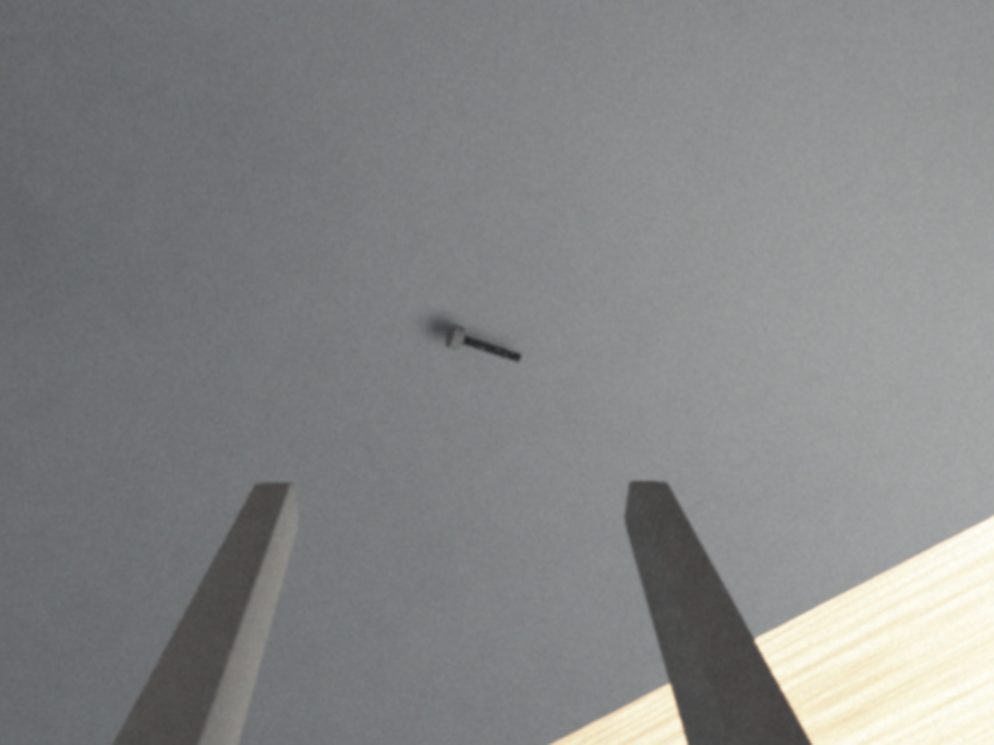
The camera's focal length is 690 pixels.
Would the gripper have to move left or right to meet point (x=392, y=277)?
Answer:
left
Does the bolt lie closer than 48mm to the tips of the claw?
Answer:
no
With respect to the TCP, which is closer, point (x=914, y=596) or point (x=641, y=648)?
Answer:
point (x=641, y=648)
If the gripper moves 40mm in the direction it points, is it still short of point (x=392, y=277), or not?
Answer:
yes
